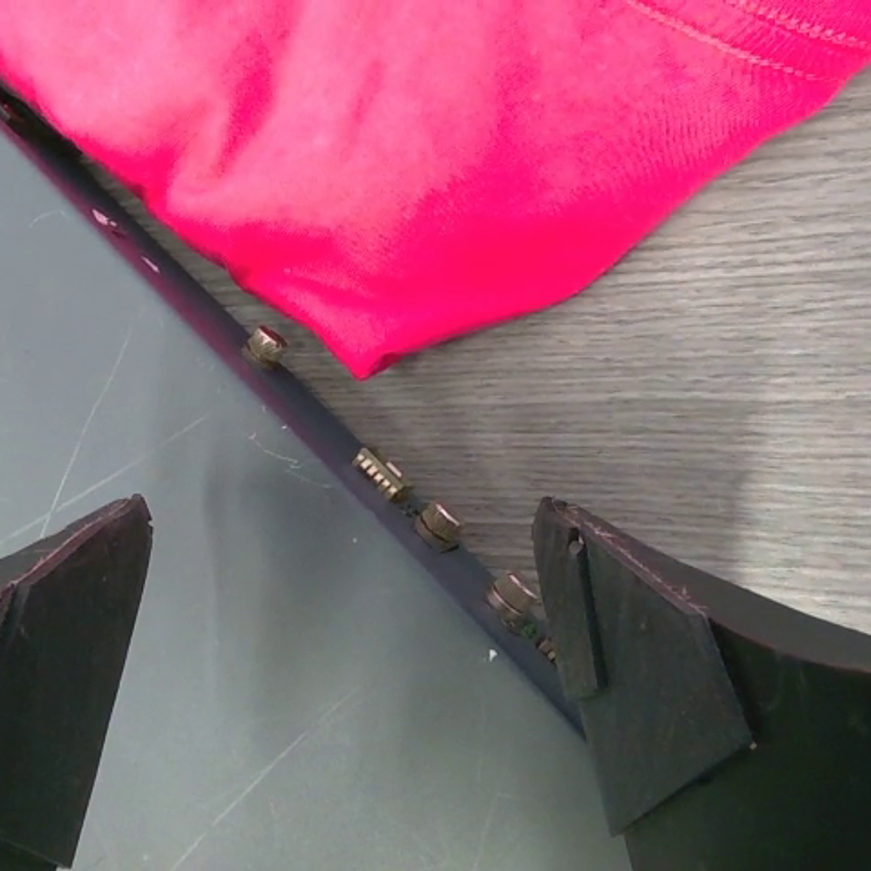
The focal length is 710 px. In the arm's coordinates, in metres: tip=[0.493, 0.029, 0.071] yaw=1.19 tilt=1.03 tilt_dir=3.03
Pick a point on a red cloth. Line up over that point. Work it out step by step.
Red cloth: at (411, 171)
Where the gripper would land: (361, 519)
Offset right in the picture ≈ 0.006 m
Offset up in the picture ≈ 0.088 m
Picture right, in the arm's axes = (cos(yaw), sin(yaw)) = (cos(1.19), sin(1.19)) = (0.372, 0.928)
Picture up, in the arm's axes = (-sin(yaw), cos(yaw)) = (-0.928, 0.372)
Move = offset right * picture right + offset up * picture up = 0.006 * (0.372, 0.928) + 0.088 * (-0.928, 0.372) = (-0.079, 0.038) m
Goal = tip + move = (0.493, 0.029) + (-0.079, 0.038) = (0.414, 0.067) m
Distance to move = sqrt((-0.079)^2 + 0.038^2) = 0.088 m
Already lined up (within 0.02 m)? 0.088 >= 0.02, so no
